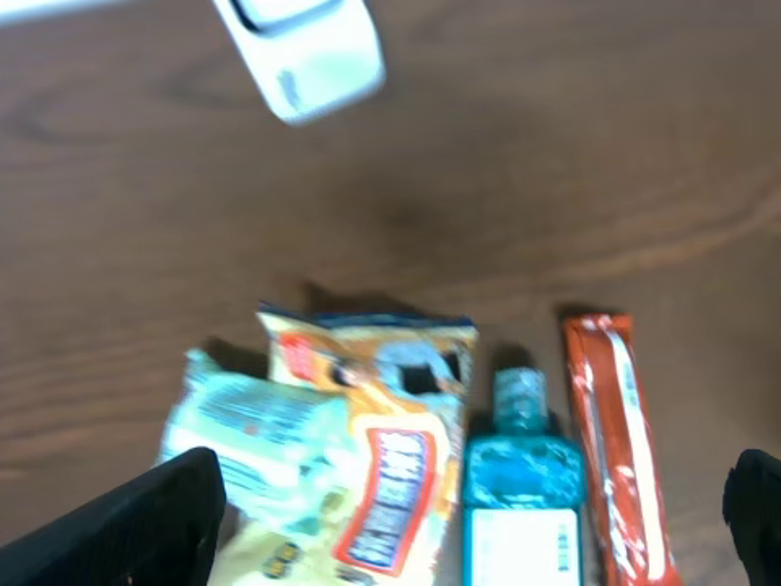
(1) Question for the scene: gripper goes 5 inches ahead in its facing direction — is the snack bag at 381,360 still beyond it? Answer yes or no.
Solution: yes
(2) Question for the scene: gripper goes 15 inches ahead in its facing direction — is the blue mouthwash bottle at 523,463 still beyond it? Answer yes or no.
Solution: no
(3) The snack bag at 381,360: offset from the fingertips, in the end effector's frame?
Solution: The fingertips will meet the snack bag at 381,360 after a gripper-frame move of 2.0 inches to the left, 3.7 inches down and 7.1 inches forward.
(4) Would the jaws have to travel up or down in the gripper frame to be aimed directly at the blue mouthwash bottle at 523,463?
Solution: In the gripper's frame, pointing straight at the blue mouthwash bottle at 523,463 requires the gripper to move down.
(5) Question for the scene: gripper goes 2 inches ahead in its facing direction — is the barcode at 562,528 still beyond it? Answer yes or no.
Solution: yes
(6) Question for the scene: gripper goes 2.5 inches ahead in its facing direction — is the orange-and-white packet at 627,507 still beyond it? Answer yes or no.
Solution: yes
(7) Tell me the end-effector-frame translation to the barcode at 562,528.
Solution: In the end effector's own frame, reaching the barcode at 562,528 takes a move of 2.0 inches to the right, 6.8 inches down and 5.3 inches forward.
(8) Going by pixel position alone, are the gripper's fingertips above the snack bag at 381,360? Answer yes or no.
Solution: No.
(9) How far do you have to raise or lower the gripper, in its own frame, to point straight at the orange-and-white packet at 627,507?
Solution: The up/down move of the end effector in its own frame that lines it up with the orange-and-white packet at 627,507 is 6.9 inches down.
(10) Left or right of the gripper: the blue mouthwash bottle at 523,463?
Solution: To reach the blue mouthwash bottle at 523,463, the hand has to go right.
